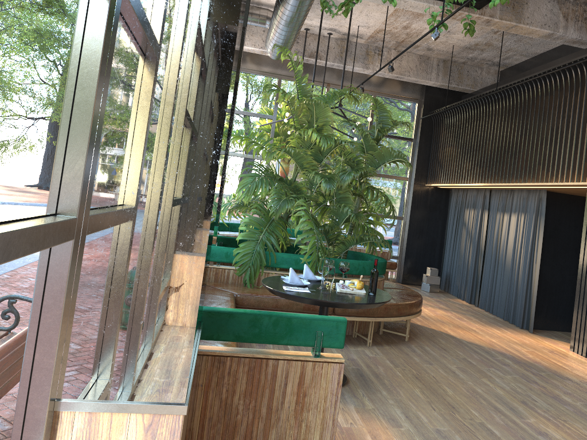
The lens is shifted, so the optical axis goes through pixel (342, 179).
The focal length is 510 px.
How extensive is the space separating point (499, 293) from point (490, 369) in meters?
3.08

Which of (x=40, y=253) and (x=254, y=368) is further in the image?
(x=254, y=368)

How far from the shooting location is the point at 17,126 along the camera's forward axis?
115cm

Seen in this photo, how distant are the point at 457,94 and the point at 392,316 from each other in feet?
20.7

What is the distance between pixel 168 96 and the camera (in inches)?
64.3

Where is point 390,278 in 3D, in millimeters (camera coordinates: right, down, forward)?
(937, 1911, 9779)

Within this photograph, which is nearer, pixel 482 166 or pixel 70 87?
pixel 70 87

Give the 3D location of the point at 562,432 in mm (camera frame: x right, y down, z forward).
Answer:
(1638, 1876, 3772)

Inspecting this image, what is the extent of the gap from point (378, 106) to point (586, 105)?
2505 mm

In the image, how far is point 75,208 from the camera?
1507 mm

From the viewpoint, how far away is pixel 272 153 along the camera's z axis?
5.84m

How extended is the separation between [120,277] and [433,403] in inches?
124

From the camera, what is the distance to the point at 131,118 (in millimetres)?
1608

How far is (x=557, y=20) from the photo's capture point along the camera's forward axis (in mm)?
6512

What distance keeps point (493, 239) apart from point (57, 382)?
25.2 ft

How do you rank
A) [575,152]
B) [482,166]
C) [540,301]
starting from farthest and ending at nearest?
1. [482,166]
2. [540,301]
3. [575,152]

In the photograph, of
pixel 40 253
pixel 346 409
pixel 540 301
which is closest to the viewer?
pixel 40 253

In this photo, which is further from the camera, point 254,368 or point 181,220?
point 254,368

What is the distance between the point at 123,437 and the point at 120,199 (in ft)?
2.44

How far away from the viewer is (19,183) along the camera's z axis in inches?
47.3

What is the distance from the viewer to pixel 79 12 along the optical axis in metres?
1.46

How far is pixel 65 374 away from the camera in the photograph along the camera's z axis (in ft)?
5.10

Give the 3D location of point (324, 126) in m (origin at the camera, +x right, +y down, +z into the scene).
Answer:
(-0.22, -0.66, 6.36)
